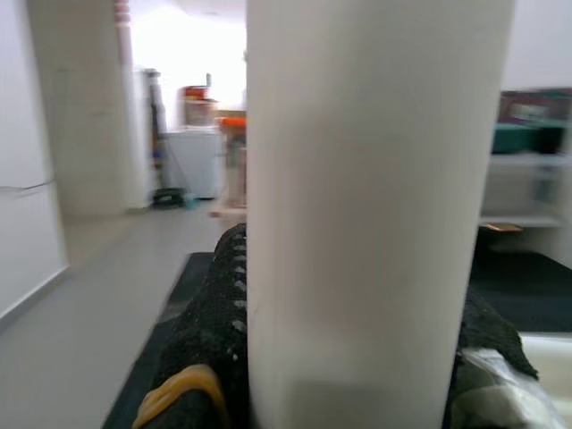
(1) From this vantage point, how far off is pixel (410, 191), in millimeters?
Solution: About 54 mm from the camera.
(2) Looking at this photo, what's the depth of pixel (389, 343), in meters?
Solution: Around 0.060 m.
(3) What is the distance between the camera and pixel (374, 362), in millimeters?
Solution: Around 61 mm.
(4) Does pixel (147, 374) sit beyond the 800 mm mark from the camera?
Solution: No.
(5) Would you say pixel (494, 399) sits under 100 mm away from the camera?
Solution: Yes.
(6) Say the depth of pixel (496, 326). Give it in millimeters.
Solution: Roughly 69 mm from the viewpoint.
